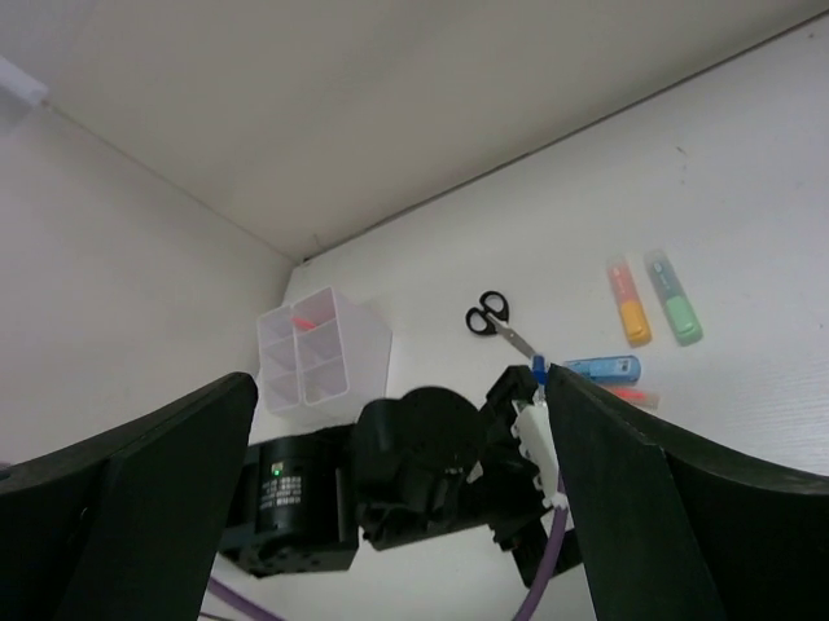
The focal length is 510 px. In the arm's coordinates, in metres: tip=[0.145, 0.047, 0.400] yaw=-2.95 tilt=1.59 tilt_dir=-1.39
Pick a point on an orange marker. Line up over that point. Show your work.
Orange marker: at (635, 322)
Spot straight below the gripper: (751, 602)
Offset right in the picture ≈ -0.003 m
Offset up in the picture ≈ 0.255 m
Picture right, in the arm's axes = (cos(yaw), sin(yaw)) = (cos(-2.95), sin(-2.95)) = (-0.982, -0.190)
Picture up, in the arm's axes = (-sin(yaw), cos(yaw)) = (0.190, -0.982)
Move = offset right * picture right + offset up * picture up = -0.003 * (-0.982, -0.190) + 0.255 * (0.190, -0.982) = (0.051, -0.250) m
Goal = tip + move = (0.145, 0.047) + (0.051, -0.250) = (0.196, -0.203) m
Distance to move = sqrt(0.051^2 + (-0.250)^2) = 0.255 m
Already lined up (within 0.02 m)? 0.255 >= 0.02, so no
